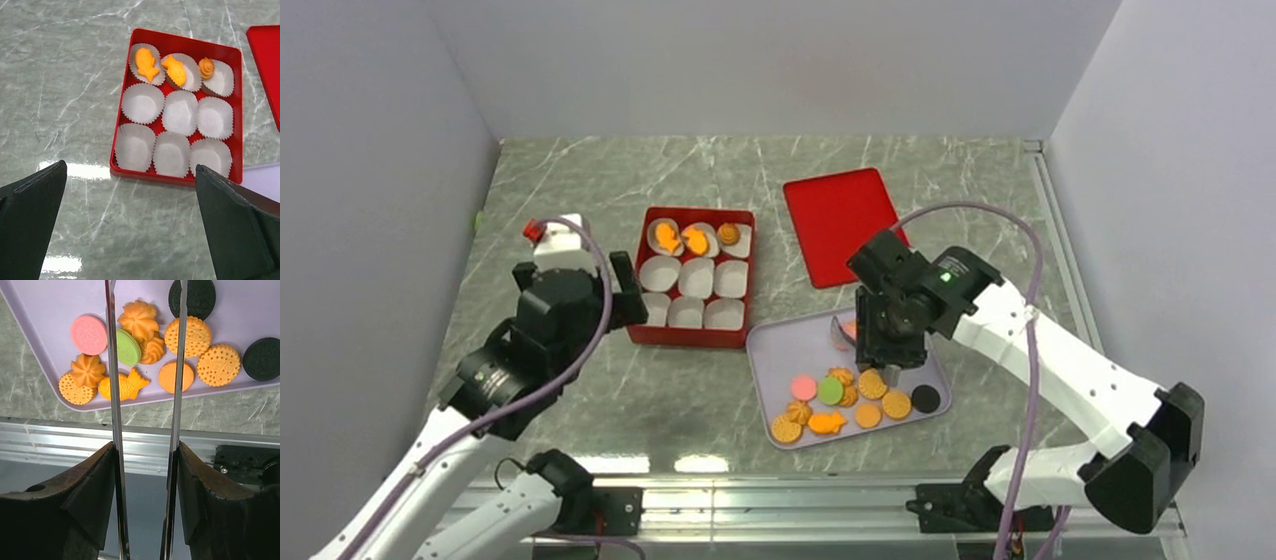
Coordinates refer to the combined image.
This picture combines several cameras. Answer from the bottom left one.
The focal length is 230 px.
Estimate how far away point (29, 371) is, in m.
0.311
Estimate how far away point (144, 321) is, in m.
0.233
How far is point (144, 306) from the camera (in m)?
0.232
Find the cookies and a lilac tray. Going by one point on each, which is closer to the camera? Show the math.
Cookies: pixel (218, 364), depth ≈ 25.5 cm
Lilac tray: pixel (254, 312), depth ≈ 22.9 cm
Depths: 22.9 < 25.5
Closer to the camera: lilac tray
